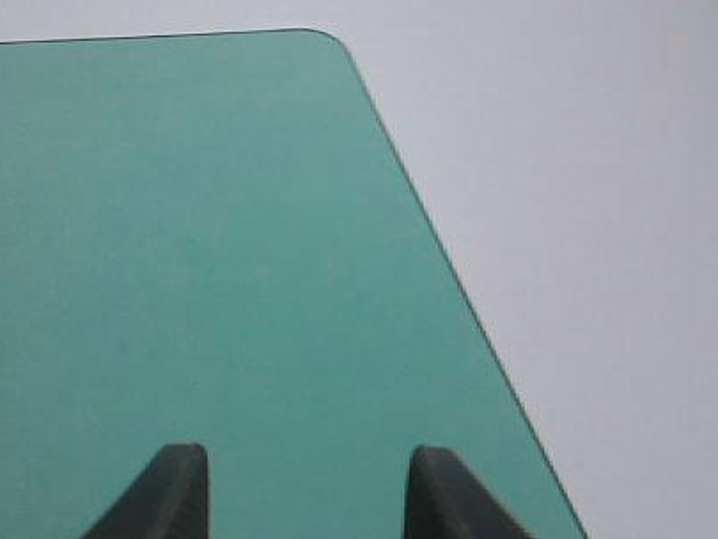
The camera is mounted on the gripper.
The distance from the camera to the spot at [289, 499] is 40.6 cm.
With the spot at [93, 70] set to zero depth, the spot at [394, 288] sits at -9.2 cm.
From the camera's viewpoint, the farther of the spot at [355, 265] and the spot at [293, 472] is the spot at [355, 265].
